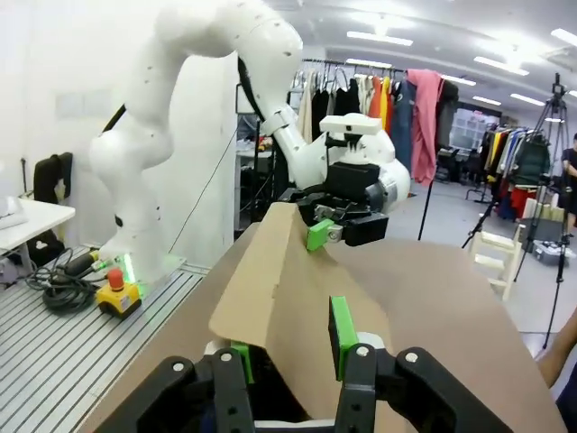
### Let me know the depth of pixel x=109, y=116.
5.9 ft.

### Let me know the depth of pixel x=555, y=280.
7.8 ft.

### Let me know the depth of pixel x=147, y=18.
5.1 ft.

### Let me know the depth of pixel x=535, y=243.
9.4 ft.

